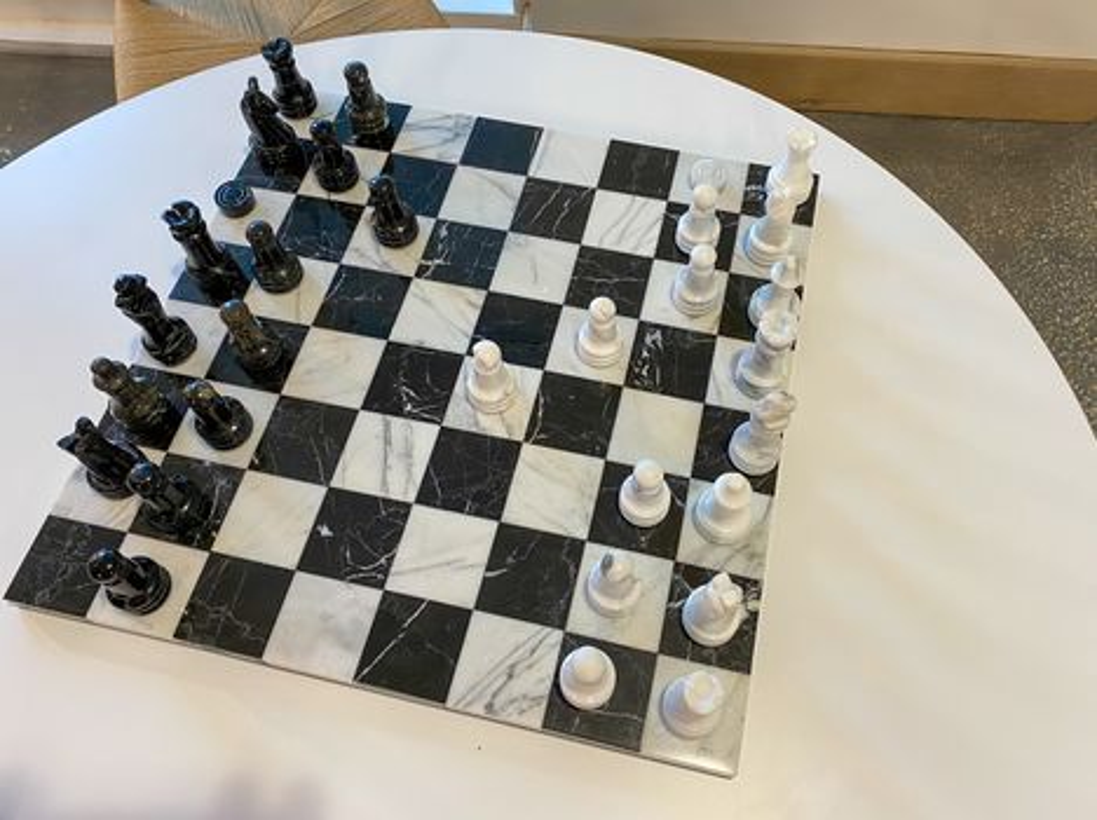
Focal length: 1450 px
Would you mind estimating how wide the black marble square at (235,605) is? Reply in plain English. -> Somewhere near 5.1 centimeters.
Looking at the white marble square at (322,626), how wide is it? Reply in plain English. -> Probably around 5.0 centimeters.
The white marble square at (322,626) — depth? Reply in plain English. -> Its depth is about 71.5 centimeters.
Now find how far the black chess piece at (205,254) is from the white marble square at (322,626). Reply in plain English. -> roughly 22.0 centimeters
What's the distance from my viewpoint to the white chess piece at (767,357)? Reply in plain English. -> It's about 75.7 centimeters away.
the depth at the black marble square at (235,605)? Reply in plain English. -> Maybe 72.0 centimeters.
